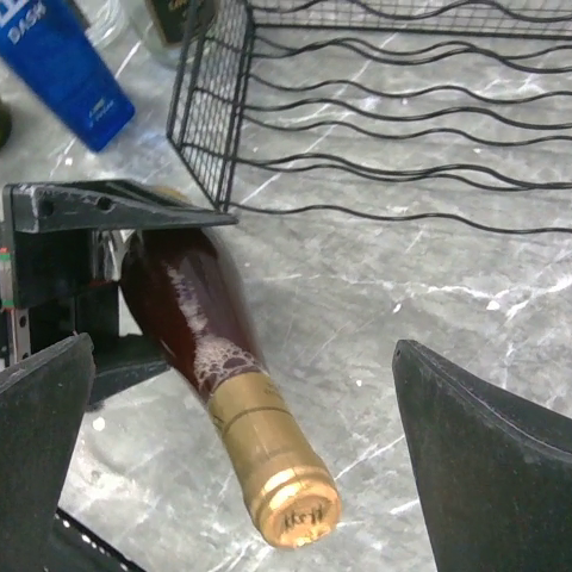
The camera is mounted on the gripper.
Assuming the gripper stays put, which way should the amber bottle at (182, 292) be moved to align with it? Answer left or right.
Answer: Right
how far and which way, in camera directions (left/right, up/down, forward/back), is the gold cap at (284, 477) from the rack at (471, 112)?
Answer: Left: 6.9 inches, then down: 8.2 inches, then back: 11.3 inches
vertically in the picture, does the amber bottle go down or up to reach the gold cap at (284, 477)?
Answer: Down
